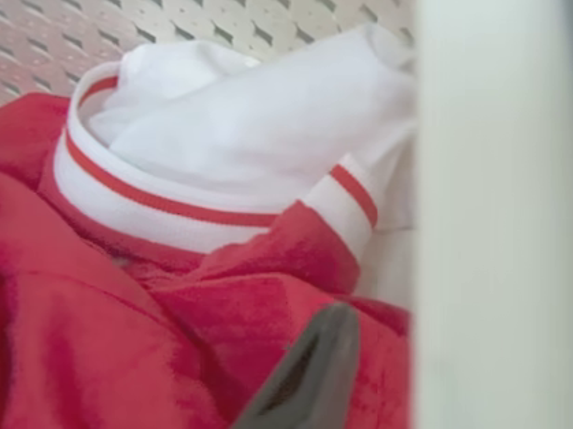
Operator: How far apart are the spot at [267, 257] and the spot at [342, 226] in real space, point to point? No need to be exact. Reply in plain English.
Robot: approx 0.02 meters
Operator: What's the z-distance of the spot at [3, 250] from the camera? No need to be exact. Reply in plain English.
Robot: That's 0.19 meters.
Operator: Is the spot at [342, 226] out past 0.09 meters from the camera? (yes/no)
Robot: yes
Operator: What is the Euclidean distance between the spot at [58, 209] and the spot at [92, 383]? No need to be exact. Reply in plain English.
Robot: That's roughly 0.05 meters.
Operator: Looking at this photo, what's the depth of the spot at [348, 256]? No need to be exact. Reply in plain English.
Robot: The camera is 0.17 meters from the spot at [348, 256].
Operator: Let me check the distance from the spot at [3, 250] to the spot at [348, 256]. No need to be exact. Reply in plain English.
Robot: My estimate is 0.09 meters.
